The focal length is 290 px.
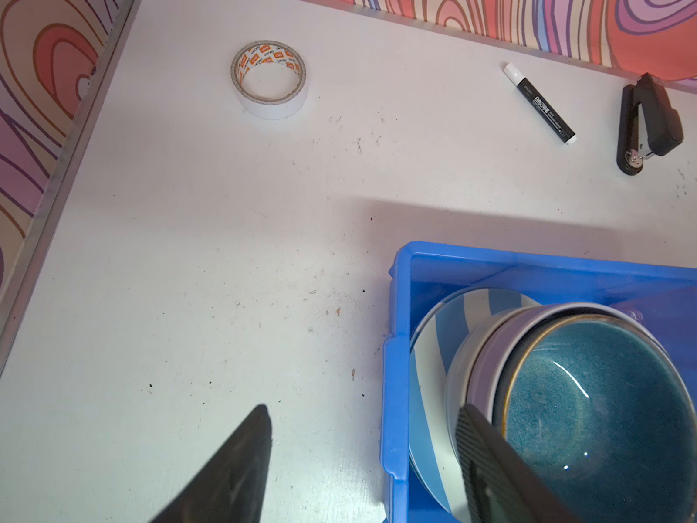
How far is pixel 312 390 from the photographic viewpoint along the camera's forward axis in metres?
0.309

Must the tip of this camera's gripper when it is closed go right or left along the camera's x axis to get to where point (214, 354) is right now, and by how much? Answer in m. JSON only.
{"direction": "left", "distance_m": 0.140}

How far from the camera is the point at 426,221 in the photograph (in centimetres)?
36.2

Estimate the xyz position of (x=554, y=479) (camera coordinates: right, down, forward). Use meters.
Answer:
(0.157, 0.154, 0.215)

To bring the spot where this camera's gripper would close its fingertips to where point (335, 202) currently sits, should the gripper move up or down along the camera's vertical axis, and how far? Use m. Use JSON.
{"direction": "up", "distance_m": 0.117}

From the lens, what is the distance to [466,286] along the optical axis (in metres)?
0.326

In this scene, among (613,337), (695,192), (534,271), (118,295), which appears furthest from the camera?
(695,192)

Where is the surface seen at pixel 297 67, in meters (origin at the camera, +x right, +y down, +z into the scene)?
(-0.065, -0.235, 0.379)

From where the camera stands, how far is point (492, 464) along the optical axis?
7.0 cm

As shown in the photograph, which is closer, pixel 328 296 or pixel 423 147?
pixel 328 296

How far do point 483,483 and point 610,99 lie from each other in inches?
23.76

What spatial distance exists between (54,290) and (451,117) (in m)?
0.498

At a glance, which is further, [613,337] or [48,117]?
[48,117]

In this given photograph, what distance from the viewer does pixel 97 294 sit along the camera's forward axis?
31.4 centimetres

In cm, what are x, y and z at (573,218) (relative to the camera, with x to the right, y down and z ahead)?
(30.9, -5.6, 38.2)

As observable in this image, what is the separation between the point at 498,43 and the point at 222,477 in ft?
1.987

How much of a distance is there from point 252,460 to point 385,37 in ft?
1.646

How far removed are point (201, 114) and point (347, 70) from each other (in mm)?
199

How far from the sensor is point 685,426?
0.594 ft

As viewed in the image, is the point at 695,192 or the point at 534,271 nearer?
the point at 534,271

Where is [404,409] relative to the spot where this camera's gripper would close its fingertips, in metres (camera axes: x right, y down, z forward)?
(0.038, 0.054, 0.124)

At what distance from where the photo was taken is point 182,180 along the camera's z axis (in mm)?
348

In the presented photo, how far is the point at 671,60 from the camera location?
45.3cm

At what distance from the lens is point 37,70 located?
354 mm

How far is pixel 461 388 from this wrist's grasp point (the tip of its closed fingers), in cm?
14.0

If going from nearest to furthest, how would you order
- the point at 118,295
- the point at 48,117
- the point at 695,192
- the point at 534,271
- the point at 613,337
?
the point at 613,337
the point at 534,271
the point at 118,295
the point at 48,117
the point at 695,192

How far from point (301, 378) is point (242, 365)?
2.44 inches
